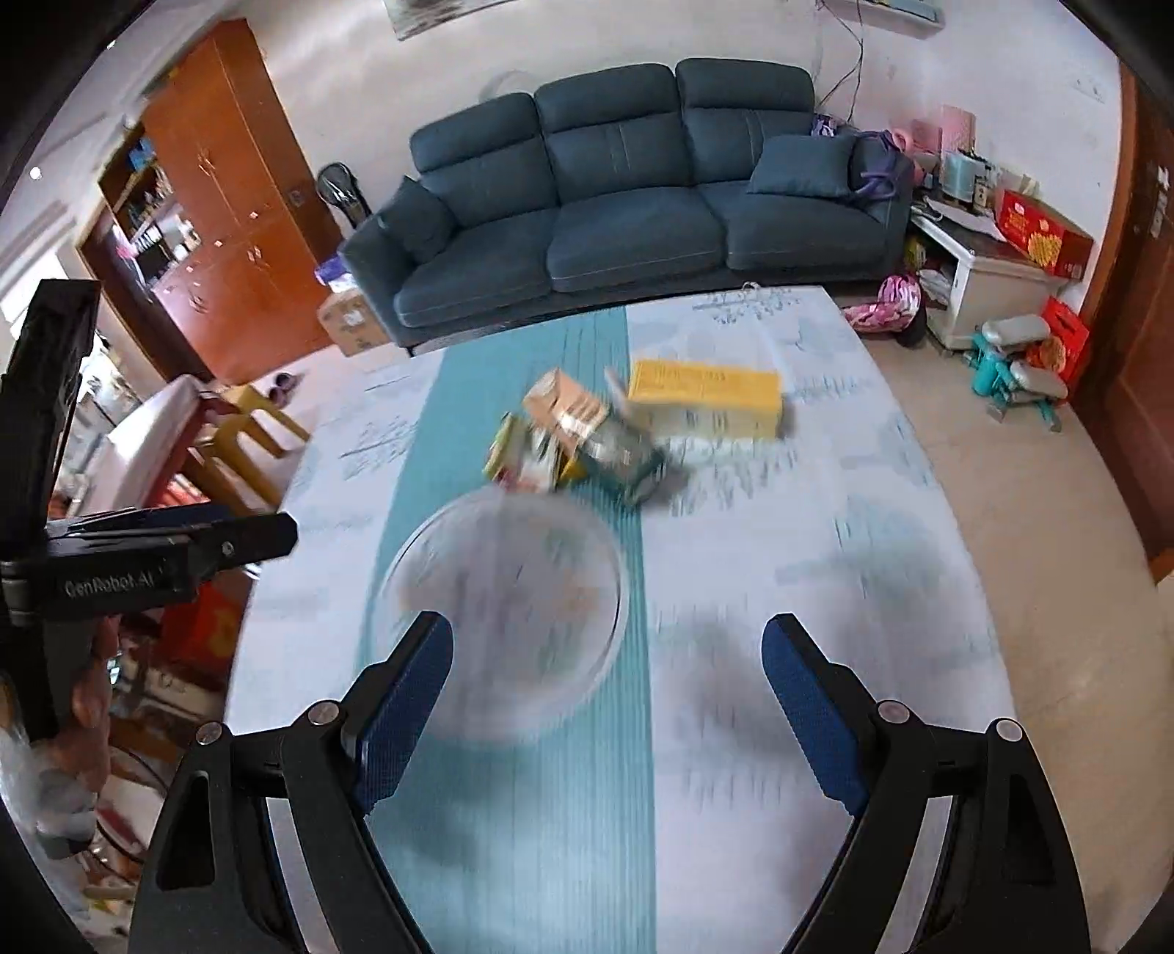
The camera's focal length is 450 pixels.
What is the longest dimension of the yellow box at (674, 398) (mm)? Probably 119 mm.
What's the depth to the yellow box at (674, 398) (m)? 0.339 m from the camera.
